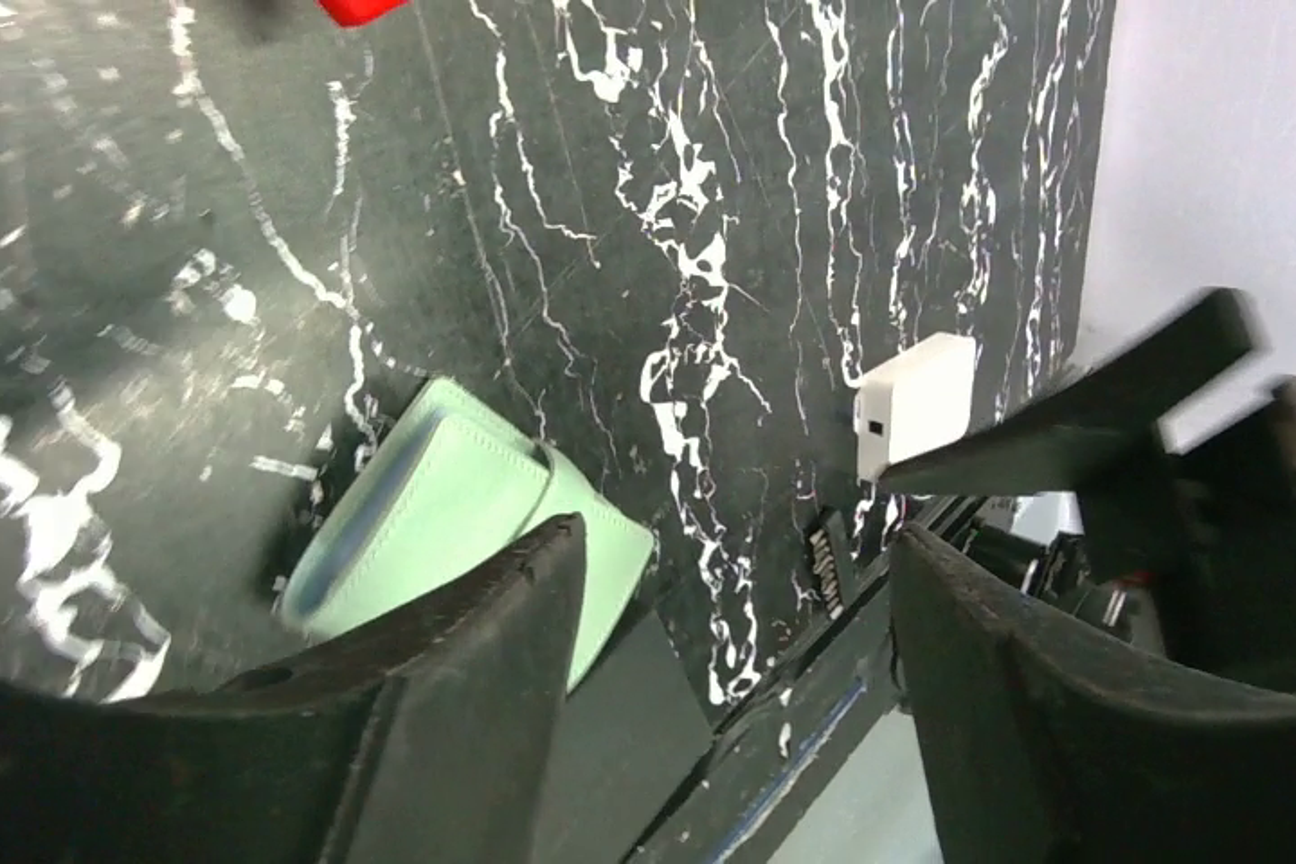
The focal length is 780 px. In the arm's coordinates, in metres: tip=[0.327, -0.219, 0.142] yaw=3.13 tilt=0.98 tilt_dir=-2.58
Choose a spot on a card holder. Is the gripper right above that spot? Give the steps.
Card holder: pixel (459, 485)
Spot straight below the gripper: (385, 389)
Offset right in the image: about 0.002 m
Offset up in the image: about -0.023 m
Image right, in the arm's axes = (cos(yaw), sin(yaw)) = (cos(3.13), sin(3.13)) = (-1.000, 0.012)
Image up, in the arm's axes = (-sin(yaw), cos(yaw)) = (-0.012, -1.000)
Move = offset right * image right + offset up * image up = 0.002 * (-1.000, 0.012) + (-0.023) * (-0.012, -1.000) = (-0.002, 0.023) m
Goal = tip + move = (0.327, -0.219) + (-0.002, 0.023) = (0.325, -0.196) m
Distance to move = sqrt((-0.002)^2 + 0.023^2) = 0.023 m
Lined up (within 0.02 m)? 0.023 >= 0.02, so no
